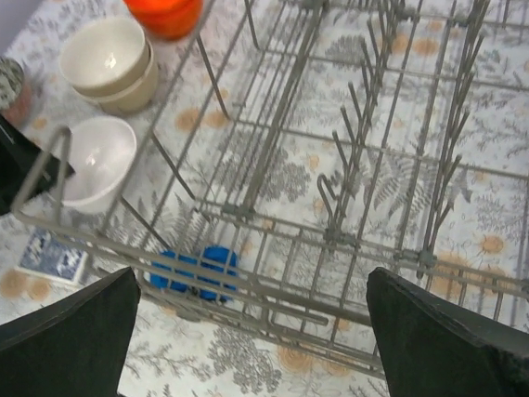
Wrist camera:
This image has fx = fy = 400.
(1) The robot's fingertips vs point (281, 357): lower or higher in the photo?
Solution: higher
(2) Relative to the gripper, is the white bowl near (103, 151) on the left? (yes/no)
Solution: yes
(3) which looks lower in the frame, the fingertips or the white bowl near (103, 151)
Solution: the fingertips
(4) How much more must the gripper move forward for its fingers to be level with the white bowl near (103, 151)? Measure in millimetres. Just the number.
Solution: 279
